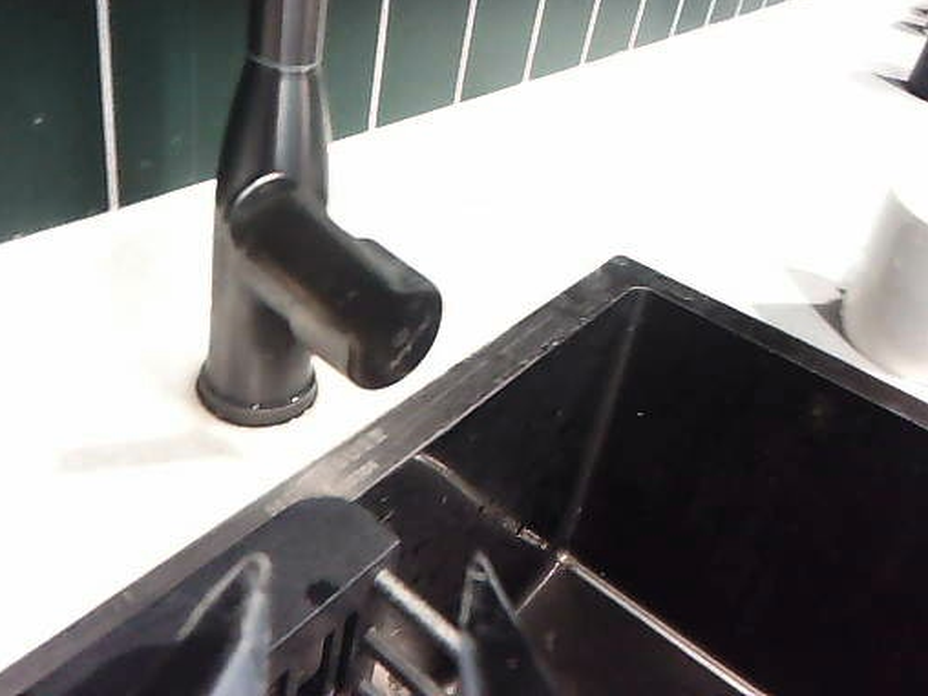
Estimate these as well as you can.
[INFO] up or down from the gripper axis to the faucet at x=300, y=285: down
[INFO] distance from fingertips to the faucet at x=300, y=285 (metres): 0.18
